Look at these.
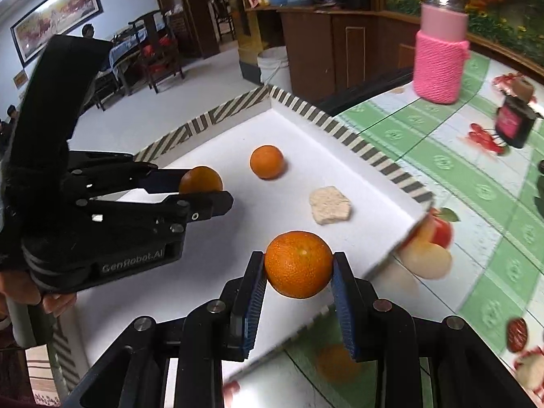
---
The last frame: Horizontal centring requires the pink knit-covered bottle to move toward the left.
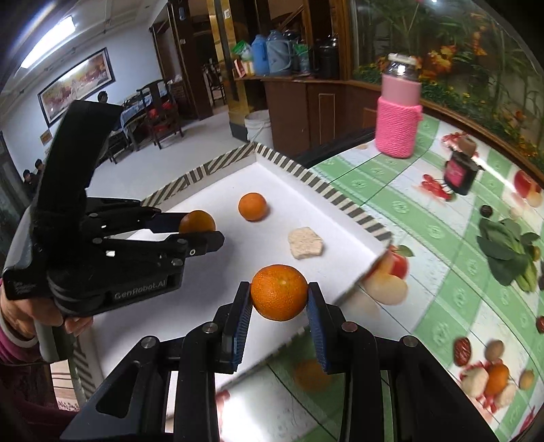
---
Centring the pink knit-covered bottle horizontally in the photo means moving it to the left.
